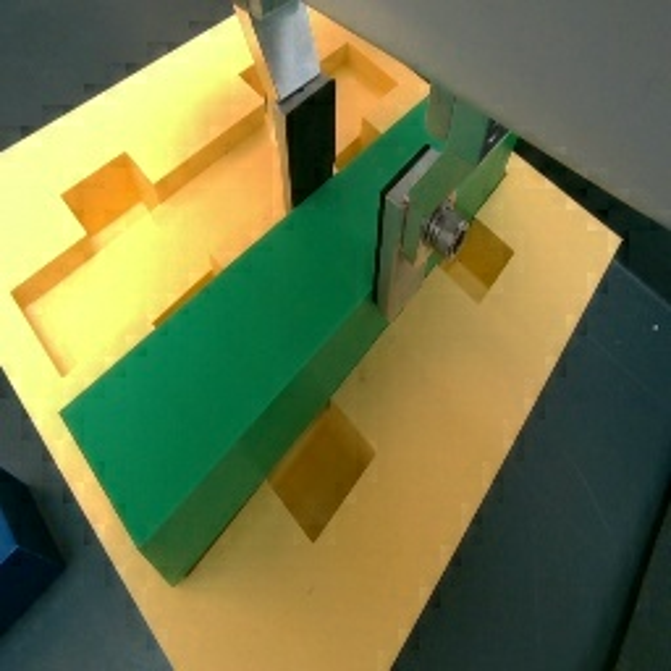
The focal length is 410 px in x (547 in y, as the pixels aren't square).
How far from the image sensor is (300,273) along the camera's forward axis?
0.132m

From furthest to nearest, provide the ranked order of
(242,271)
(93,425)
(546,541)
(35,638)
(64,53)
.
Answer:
(64,53)
(546,541)
(35,638)
(242,271)
(93,425)

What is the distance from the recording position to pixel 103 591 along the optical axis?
170 mm

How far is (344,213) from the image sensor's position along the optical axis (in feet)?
0.473

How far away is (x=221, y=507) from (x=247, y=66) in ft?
0.605

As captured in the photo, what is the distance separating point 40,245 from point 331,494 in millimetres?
143

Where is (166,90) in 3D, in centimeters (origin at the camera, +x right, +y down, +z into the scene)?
(-8.5, -9.7, 21.4)

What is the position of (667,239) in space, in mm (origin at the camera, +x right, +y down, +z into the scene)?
(202, -43, 241)

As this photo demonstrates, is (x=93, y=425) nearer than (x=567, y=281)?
Yes

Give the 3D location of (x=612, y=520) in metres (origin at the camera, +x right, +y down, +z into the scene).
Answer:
(0.140, 0.069, 0.200)

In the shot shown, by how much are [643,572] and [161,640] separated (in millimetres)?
209

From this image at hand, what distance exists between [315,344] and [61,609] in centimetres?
14.1

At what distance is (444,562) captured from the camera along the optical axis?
0.134 meters

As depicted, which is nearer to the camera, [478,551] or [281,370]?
[281,370]

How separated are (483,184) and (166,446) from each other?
0.508 ft

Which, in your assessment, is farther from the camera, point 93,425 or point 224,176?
point 224,176

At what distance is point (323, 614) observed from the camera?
0.125 meters

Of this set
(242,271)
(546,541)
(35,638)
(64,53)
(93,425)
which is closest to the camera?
(93,425)

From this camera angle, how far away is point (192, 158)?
19.8 cm

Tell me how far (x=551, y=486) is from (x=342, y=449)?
11.8 cm

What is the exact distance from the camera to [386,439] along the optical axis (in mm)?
149

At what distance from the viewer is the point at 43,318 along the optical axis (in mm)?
167

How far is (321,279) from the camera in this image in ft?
0.432
